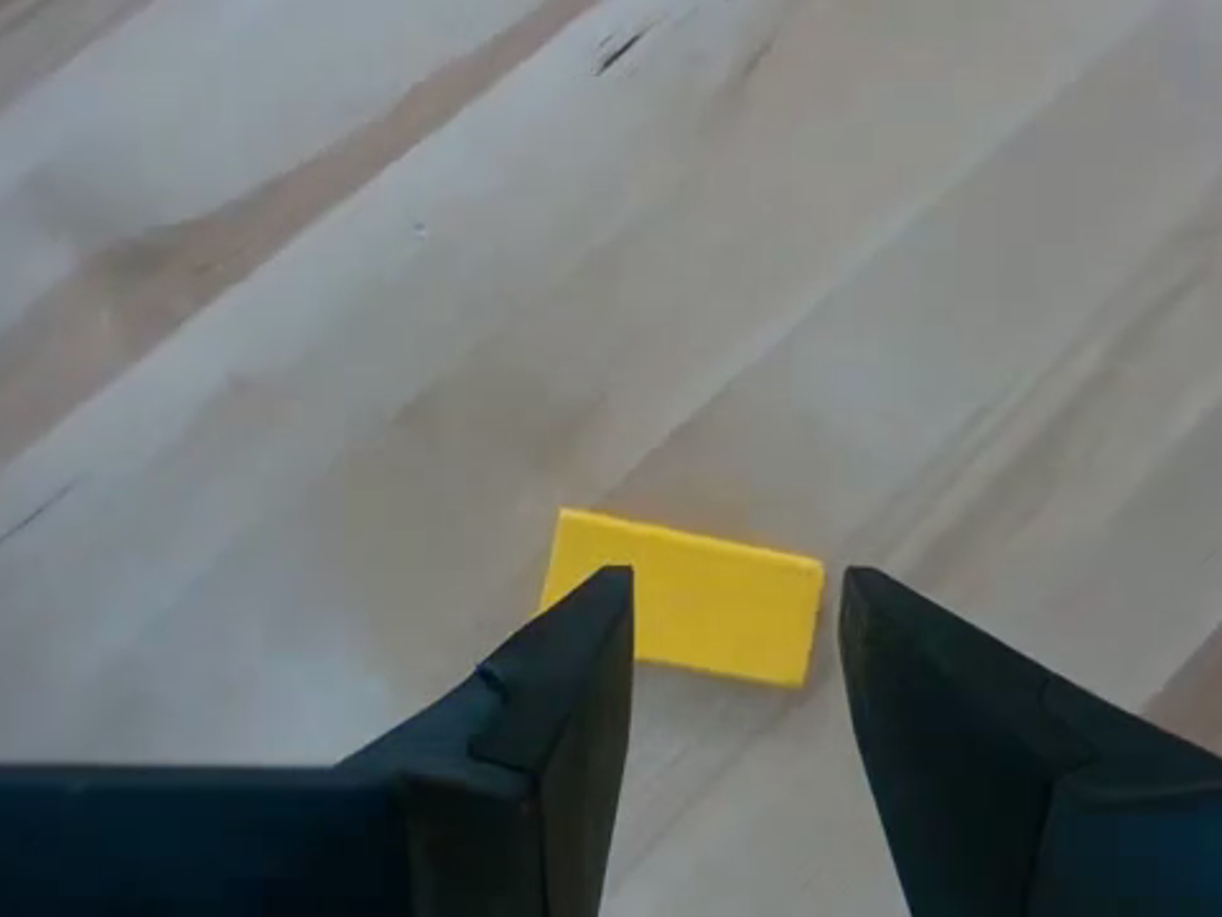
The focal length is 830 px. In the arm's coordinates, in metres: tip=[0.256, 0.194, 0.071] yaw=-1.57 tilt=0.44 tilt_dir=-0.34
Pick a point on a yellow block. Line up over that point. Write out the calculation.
Yellow block: pixel (729, 597)
Where the gripper would land: (671, 574)
Gap right in the picture ≈ 0.013 m
Gap up in the picture ≈ -0.005 m
Picture right, in the arm's axes = (cos(yaw), sin(yaw)) = (cos(-1.57), sin(-1.57)) = (0.001, -1.000)
Picture up, in the arm's axes = (-sin(yaw), cos(yaw)) = (1.000, 0.001)
Move = gap right · picture right + gap up · picture up = 0.013 · (0.001, -1.000) + (-0.005) · (1.000, 0.001) = (-0.005, -0.013) m
New position = tip + move = (0.256, 0.194) + (-0.005, -0.013) = (0.251, 0.181) m
Distance to move = √((-0.005)² + (-0.013)²) = 0.014 m
Lined up before moving (within 0.02 m)? 0.014 < 0.02, so yes
